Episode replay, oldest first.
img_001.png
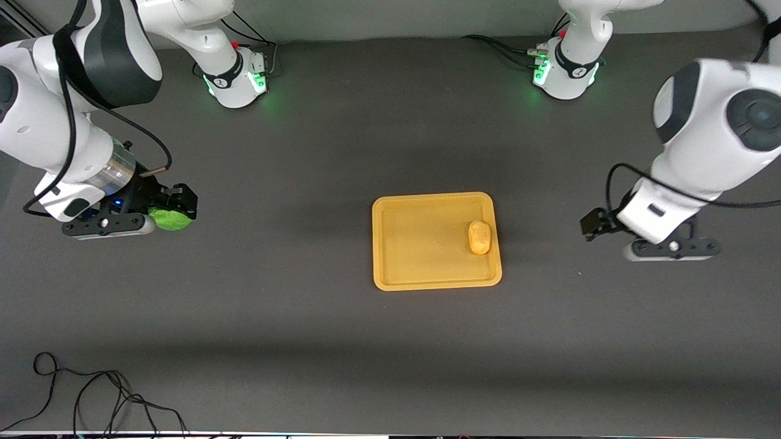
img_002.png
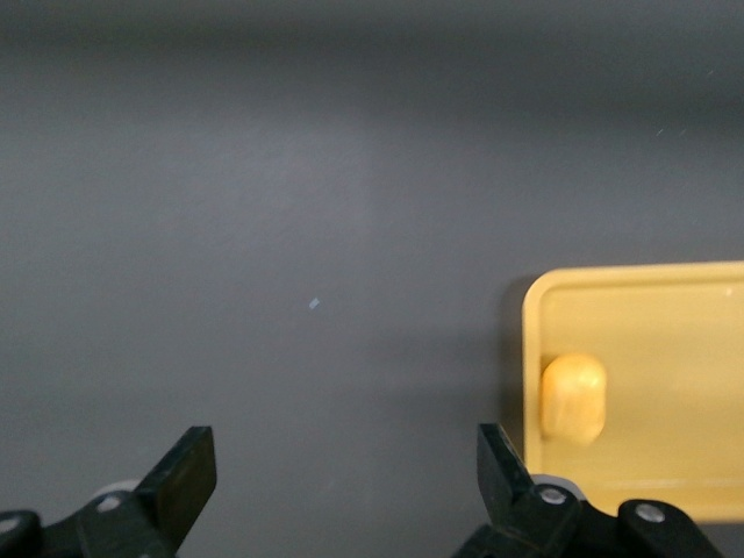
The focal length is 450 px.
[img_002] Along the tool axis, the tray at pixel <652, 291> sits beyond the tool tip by 30.6 cm.
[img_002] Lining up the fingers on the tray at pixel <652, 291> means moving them 29.9 cm right and 2.8 cm up.
